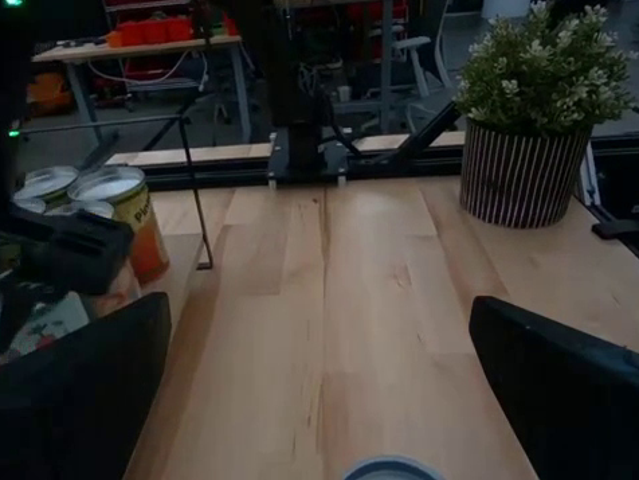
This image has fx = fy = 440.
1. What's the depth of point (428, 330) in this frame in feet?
1.4
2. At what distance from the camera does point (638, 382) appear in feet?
0.2
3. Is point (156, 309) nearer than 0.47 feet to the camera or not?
Yes
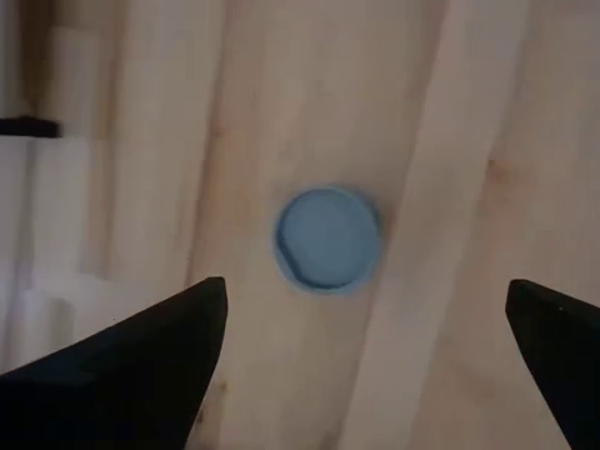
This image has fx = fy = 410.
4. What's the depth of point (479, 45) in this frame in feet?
0.8
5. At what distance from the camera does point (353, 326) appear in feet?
0.9
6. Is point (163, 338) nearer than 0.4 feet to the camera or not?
Yes
